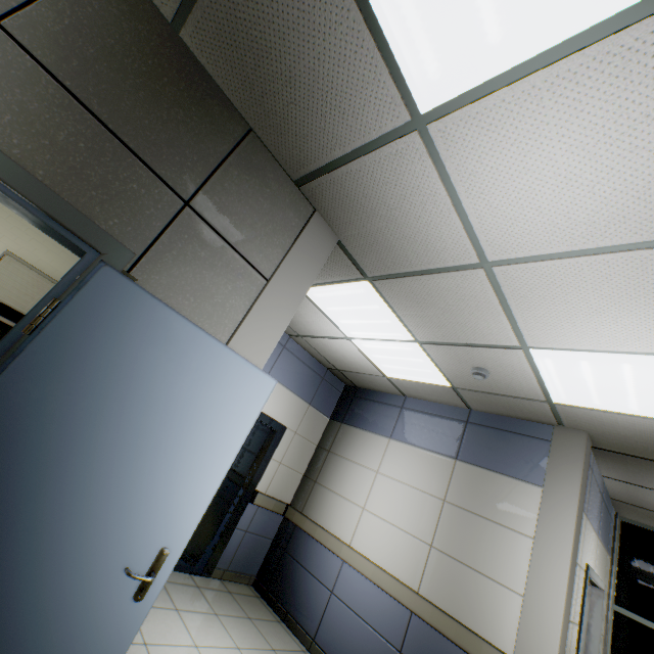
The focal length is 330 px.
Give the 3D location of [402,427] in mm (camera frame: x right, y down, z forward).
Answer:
(1098, 1472, 4781)

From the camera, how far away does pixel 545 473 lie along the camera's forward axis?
342cm

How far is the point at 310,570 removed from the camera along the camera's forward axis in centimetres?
435

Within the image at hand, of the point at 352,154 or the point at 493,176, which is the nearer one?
the point at 493,176

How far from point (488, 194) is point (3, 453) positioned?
2.45m

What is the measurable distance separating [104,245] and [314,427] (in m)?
4.57

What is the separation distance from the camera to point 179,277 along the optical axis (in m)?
1.80

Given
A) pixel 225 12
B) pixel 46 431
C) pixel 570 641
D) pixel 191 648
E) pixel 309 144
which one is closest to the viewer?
pixel 46 431

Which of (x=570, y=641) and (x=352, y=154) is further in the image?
(x=570, y=641)

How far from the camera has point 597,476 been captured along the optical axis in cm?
402

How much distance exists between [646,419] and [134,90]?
4.32 metres

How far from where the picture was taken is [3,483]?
1249 mm

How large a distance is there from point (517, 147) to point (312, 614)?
5.13 meters

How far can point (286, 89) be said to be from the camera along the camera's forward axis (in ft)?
5.71

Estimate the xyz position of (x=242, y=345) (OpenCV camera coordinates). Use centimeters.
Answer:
(-52, 12, 203)

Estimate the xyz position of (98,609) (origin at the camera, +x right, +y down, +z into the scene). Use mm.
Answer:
(-989, 1224, 1416)

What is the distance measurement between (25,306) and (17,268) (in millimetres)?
573

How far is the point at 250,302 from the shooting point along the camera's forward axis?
2.10 meters

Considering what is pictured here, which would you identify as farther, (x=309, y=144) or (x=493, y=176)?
(x=309, y=144)

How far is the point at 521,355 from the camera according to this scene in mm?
2799

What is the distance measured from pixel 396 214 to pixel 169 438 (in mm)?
1849

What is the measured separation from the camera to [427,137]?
164 centimetres

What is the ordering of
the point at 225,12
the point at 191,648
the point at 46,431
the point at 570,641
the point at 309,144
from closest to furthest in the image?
1. the point at 46,431
2. the point at 225,12
3. the point at 309,144
4. the point at 191,648
5. the point at 570,641
